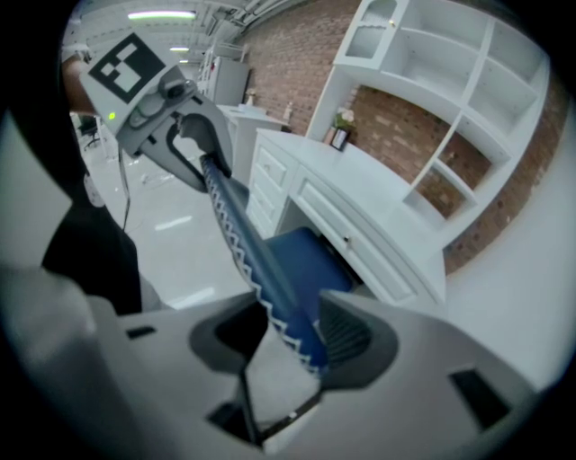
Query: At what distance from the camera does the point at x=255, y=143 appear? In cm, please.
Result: 119.3
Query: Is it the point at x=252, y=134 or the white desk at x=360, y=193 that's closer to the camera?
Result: white desk at x=360, y=193
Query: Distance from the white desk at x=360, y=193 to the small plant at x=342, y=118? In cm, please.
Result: 70.3
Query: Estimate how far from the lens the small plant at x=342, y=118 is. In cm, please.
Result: 72.7
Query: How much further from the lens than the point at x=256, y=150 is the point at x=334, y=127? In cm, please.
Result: 14.4
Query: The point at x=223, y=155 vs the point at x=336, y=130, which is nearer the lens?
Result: point at x=223, y=155
